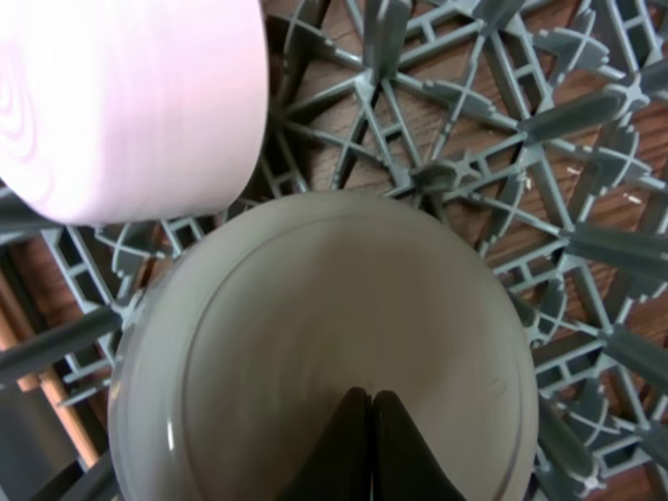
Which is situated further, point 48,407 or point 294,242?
point 48,407

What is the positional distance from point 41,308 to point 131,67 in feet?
0.586

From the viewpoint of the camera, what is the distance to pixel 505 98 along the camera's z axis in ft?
0.647

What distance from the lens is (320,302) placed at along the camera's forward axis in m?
0.103

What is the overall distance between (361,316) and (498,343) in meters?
0.036

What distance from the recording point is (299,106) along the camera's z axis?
20.3 centimetres

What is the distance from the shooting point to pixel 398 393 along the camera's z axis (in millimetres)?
100

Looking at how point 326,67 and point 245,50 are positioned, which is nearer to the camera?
point 245,50

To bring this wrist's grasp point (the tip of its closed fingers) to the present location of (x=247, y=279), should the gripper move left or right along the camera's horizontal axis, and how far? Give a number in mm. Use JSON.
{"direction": "left", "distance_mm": 26}

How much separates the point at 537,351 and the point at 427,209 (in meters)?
0.086

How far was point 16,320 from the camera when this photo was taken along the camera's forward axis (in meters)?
0.211

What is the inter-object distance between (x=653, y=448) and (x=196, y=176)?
220 millimetres

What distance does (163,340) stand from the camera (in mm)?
98

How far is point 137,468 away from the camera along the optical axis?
0.095 m

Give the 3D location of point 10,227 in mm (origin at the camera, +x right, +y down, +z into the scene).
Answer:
(-121, -9, 179)

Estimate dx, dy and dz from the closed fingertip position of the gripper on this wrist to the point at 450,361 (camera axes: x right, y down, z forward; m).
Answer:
(0.020, -0.008, 0.010)

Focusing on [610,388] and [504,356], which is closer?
[504,356]

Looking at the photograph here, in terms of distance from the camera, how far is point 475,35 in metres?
0.193

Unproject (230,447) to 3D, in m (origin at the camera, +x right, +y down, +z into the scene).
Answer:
(-0.020, 0.039, 0.091)

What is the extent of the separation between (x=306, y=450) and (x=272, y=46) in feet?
0.551

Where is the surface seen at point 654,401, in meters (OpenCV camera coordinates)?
(0.156, 0.073, 0.206)

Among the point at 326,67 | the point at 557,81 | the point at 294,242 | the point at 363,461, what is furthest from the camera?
the point at 326,67

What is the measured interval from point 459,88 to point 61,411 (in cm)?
22.6

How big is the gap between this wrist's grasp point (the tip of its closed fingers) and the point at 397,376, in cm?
1.1

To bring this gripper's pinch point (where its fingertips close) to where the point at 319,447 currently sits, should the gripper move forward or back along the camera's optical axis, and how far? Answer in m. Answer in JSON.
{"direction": "back", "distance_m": 0.026}

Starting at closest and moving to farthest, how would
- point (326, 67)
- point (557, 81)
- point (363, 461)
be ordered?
point (363, 461), point (557, 81), point (326, 67)

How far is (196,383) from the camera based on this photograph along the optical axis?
0.094 meters
